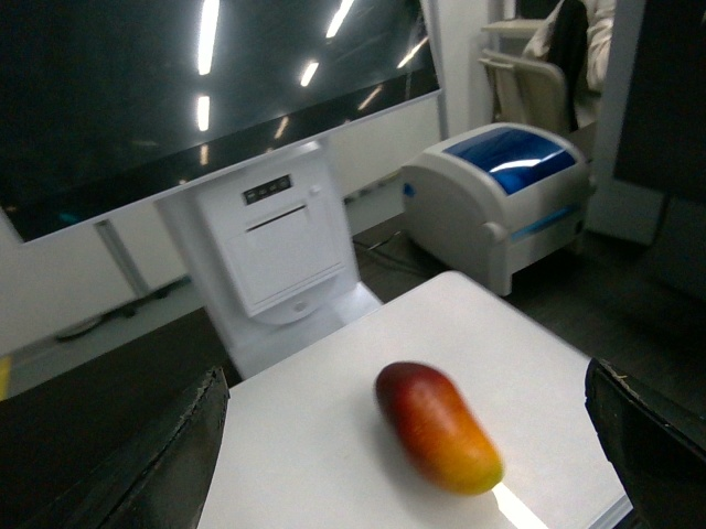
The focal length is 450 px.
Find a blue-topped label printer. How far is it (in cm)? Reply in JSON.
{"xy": [496, 198], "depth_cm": 53.4}
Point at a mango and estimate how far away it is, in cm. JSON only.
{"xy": [436, 428], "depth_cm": 31.1}
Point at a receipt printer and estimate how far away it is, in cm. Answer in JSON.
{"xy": [266, 236], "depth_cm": 43.2}
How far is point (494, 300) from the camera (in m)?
0.486
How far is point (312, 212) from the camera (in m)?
0.445
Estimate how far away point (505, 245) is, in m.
0.557
